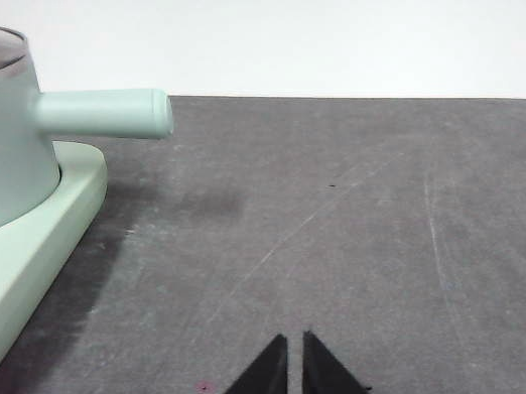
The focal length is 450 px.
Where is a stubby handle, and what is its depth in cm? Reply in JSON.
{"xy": [127, 113], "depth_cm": 28.4}
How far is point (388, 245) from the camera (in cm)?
36.7
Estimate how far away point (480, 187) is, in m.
0.457
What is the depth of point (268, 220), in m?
0.395
